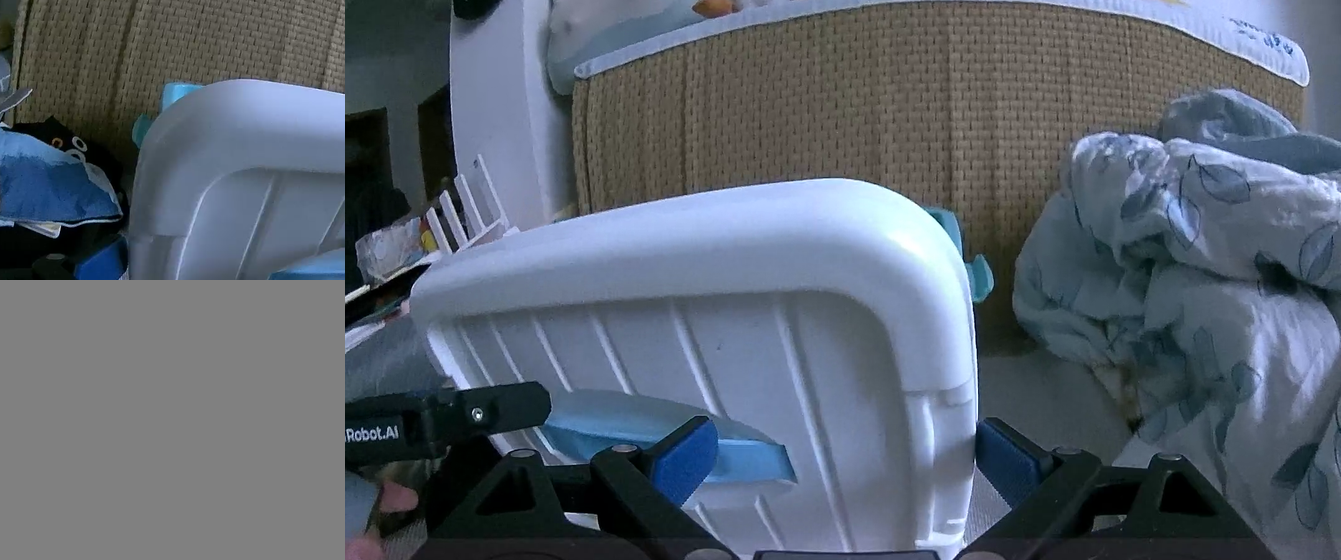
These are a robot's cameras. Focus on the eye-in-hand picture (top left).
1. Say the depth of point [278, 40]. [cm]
around 52cm
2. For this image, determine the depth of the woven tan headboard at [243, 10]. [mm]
around 507mm
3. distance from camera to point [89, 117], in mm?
around 530mm
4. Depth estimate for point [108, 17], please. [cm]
around 49cm
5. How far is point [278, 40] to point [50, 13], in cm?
around 37cm
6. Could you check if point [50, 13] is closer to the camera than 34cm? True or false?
false
